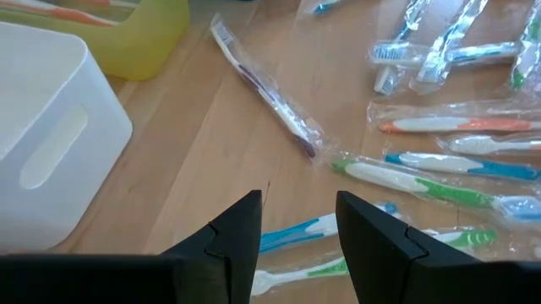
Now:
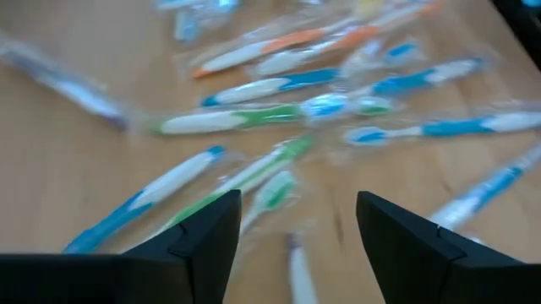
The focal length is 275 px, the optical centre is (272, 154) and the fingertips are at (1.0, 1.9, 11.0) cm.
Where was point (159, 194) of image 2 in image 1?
[331, 228]
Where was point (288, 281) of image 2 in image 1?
out of view
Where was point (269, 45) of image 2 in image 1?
[468, 123]
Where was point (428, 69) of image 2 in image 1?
out of view
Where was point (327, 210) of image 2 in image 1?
out of view
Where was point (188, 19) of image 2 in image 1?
[390, 76]
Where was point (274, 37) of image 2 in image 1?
[475, 117]
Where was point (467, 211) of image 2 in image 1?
out of view
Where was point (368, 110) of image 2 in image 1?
out of view
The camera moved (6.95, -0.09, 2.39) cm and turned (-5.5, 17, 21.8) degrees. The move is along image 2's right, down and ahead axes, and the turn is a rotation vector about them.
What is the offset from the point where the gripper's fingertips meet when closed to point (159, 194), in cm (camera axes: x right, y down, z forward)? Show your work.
In image 1: (331, 228)
Lens distortion: small
Corrected for the turn = (331, 228) rotated by (5.5, -17, -21.8) degrees = (267, 188)
Disparity in x = 267 − 159 = 108 px
Pixels from centre = 267 − 272 = -5 px
Depth = (focal length × move right − pixels from centre × move ahead) / disparity = (275 × 6.95 − (-5) × 2.39) / 108 = (1911.25 − (-11.95)) / 108 = 1923.2 / 108 = 17.8 cm
Right of the camera = (x − centre x) × depth / focal length = (159 − 272) × 17.8 / 275 = -7.3 cm
Down from the camera = (y − centre y) × depth / focal length = (194 − 154) × 17.8 / 275 = 2.6 cm
Offset = (right, down, depth) − fingertips = (-7.3, 2.6, 17.8) − (1.0, 1.9, 11.0) = (-8.3, 0.7, 6.8) cm
If I closed now, would that point be between the fingertips? no
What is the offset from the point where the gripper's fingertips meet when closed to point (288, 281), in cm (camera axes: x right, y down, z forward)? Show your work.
In image 1: out of view, so can't triangulate
Depth ≈ 16.8 cm
Right of the camera = (x − centre x) × depth / focal length = (288 − 272) × 16.8 / 275 = 1.0 cm
Down from the camera = (y − centre y) × depth / focal length = (281 − 154) × 16.8 / 275 = 7.8 cm
Offset = (right, down, depth) − fingertips = (1.0, 7.8, 16.8) − (1.0, 1.9, 11.0) = (0.0, 5.9, 5.8) cm
If I closed now, would that point be between the fingertips? no
